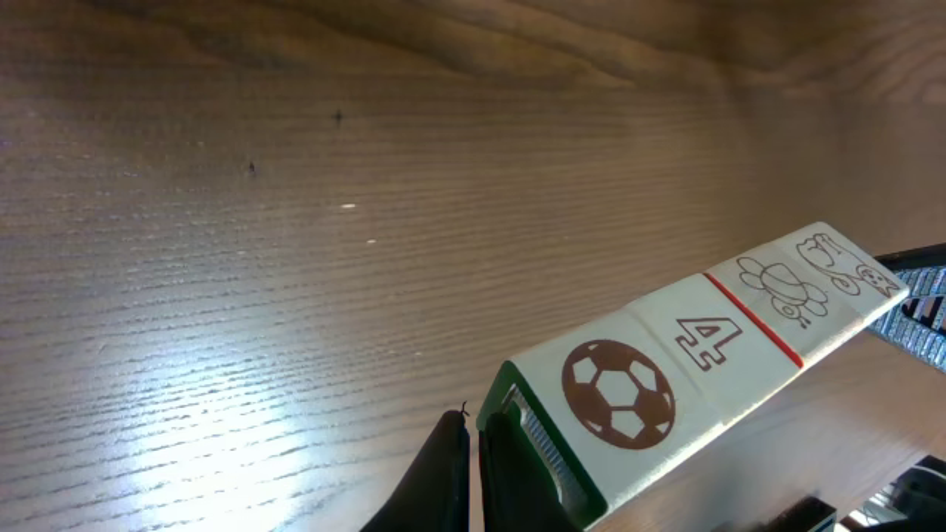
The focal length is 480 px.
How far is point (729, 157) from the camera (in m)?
0.314
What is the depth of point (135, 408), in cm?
17.3
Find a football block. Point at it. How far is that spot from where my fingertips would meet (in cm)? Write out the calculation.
Where the fingertips would meet: at (472, 436), depth ≈ 9.5 cm
Football block: at (623, 393), depth ≈ 8.2 cm
Ahead = object depth − fingertip depth = 8.2 − 9.5 = -1.3 cm
Right of the fingertips ≈ 2.6 cm
Down from the fingertips ≈ -1.2 cm
Straight-line distance = √(ahead² + right² + down²) = √((-1.3)² + 2.6² + (-1.2)²) = 3.1 cm
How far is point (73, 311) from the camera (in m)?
0.158
